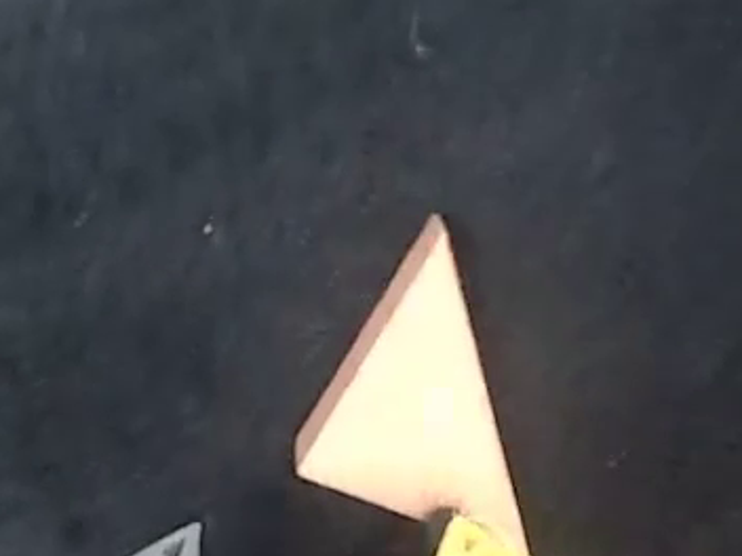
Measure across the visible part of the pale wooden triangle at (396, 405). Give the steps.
Real size ≈ 2.4 cm
Endpoints: (300, 430), (484, 384)
Apparent size = √((484 - 300)² + (430 - 384)²) = 190 px
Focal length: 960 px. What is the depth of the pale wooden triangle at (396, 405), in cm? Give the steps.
Distance from the camera = focal length × real size / apparent size = 960 × 2.4 / 190 = 12.1 cm
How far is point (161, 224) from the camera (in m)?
0.11
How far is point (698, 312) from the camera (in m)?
0.11
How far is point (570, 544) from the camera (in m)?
0.13
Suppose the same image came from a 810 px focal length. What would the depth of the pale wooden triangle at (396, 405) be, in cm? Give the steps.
Distance from the camera = focal length × real size / apparent size = 810 × 2.4 / 190 = 10.2 cm
